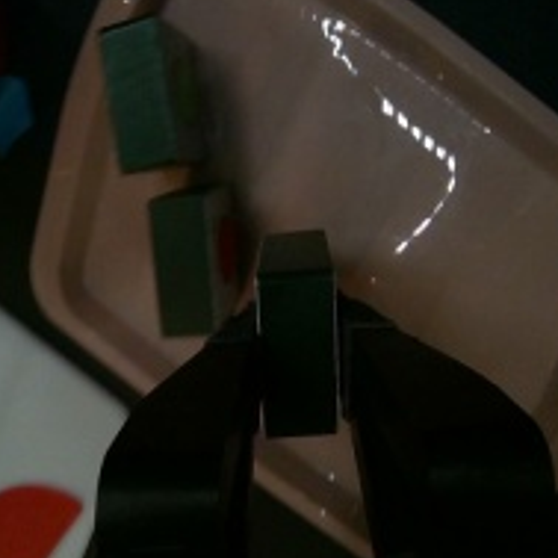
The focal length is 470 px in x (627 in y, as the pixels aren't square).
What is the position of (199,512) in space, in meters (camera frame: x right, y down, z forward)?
(-0.012, 0.027, 0.071)

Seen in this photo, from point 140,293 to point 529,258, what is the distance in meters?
0.157

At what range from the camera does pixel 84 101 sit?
0.588 ft

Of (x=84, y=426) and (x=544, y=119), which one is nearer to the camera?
(x=544, y=119)

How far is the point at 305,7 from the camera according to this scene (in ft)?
0.562

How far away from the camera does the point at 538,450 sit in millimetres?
73

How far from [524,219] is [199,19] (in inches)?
5.38

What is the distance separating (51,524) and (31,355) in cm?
6.2

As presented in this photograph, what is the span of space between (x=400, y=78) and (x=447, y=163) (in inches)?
1.18

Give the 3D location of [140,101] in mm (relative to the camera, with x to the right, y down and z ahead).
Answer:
(-46, -44, 152)

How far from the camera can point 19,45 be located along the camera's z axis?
0.187 meters

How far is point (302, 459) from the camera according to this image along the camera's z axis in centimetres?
20.1

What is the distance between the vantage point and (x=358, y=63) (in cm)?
17.3

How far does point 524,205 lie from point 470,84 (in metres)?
0.040

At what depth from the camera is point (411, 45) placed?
0.545 ft

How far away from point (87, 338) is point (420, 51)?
0.519 ft

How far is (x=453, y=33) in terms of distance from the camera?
164 mm

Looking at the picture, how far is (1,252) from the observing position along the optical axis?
20.4cm

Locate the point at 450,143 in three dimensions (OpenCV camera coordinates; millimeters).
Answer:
(64, -38, 174)

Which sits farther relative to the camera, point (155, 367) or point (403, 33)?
point (155, 367)

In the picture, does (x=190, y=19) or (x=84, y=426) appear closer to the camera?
(x=190, y=19)
